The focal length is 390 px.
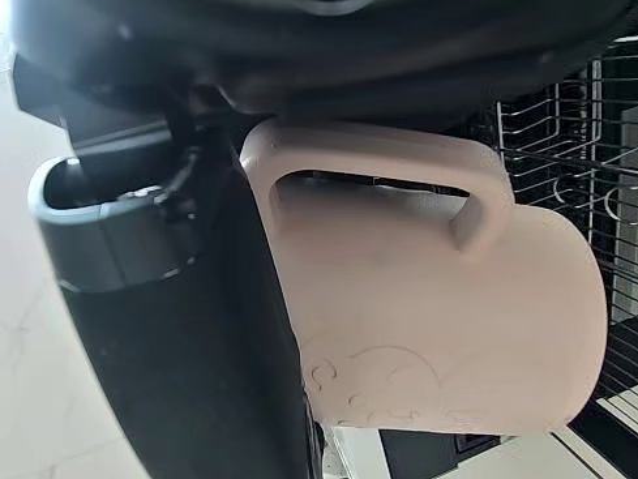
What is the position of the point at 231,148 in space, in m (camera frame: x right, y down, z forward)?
(-0.013, -0.014, 0.059)

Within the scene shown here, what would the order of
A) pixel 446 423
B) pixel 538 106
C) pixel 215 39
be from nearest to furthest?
pixel 215 39
pixel 446 423
pixel 538 106

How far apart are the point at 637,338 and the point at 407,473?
14.37 inches

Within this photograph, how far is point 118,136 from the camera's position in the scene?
0.050 meters

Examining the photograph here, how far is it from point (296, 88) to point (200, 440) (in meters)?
0.054

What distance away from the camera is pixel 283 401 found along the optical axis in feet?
0.216

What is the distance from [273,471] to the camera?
66mm

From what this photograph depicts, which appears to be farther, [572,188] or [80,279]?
[572,188]

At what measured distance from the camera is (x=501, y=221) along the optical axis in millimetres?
93

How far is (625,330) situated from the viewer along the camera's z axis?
1.807ft

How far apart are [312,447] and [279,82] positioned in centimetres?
6.8

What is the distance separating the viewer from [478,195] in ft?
0.282

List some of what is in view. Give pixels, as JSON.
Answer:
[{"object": "handle", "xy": [397, 154]}]

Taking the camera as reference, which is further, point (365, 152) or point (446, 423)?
point (446, 423)

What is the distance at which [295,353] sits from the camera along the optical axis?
2.87 inches

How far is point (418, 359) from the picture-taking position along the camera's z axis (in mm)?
107

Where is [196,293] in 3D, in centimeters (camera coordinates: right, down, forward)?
(-1.6, 0.7, 5.2)
